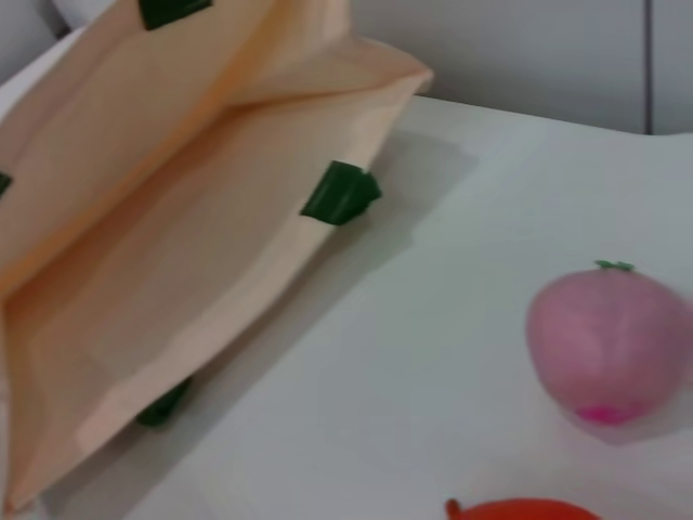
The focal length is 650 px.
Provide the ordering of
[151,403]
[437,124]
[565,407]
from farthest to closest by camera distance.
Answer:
[437,124]
[151,403]
[565,407]

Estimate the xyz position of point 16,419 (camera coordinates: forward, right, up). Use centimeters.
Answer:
(37.0, -18.8, -8.8)

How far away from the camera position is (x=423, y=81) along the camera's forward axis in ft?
1.294

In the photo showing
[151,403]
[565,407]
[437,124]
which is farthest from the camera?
[437,124]

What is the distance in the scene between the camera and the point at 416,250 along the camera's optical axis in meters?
0.377

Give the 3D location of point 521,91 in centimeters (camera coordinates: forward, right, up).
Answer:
(45.0, 11.4, 11.6)

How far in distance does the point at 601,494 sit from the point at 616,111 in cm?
24.9

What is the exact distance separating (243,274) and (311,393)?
0.297 feet

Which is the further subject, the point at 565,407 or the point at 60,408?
the point at 60,408

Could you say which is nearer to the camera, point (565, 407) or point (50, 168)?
point (565, 407)

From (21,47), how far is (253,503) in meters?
0.759

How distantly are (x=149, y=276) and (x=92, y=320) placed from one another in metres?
0.043

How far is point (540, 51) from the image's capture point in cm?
41.8

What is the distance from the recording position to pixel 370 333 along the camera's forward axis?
34.8 centimetres

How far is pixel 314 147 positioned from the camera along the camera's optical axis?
16.67 inches

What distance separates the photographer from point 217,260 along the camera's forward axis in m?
0.404

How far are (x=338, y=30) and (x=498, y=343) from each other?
20.6 cm

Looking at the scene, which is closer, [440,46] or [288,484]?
[288,484]

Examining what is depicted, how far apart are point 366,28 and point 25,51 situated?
0.553m

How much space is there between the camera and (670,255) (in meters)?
0.319

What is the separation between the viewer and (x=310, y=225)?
0.388 metres

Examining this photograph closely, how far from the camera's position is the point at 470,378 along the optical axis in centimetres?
31.0

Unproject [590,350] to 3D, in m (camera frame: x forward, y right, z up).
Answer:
(0.255, 0.091, -0.034)
